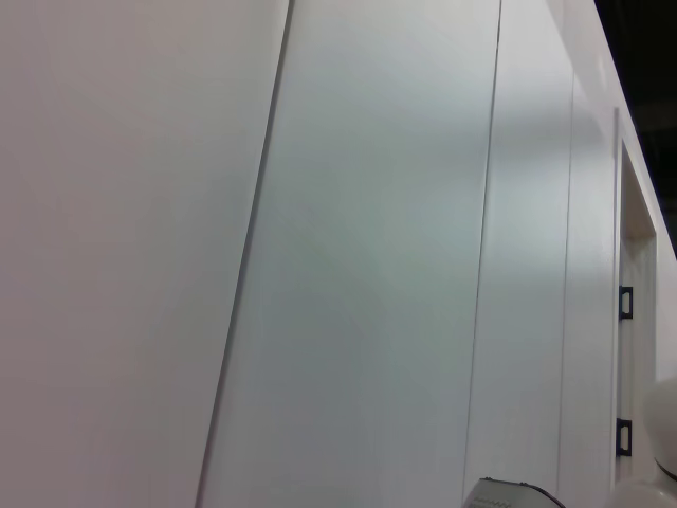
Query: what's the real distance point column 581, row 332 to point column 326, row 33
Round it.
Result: Estimated: 91 cm.
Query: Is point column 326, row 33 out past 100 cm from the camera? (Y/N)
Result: N
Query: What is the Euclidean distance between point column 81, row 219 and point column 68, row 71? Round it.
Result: About 7 cm apart.
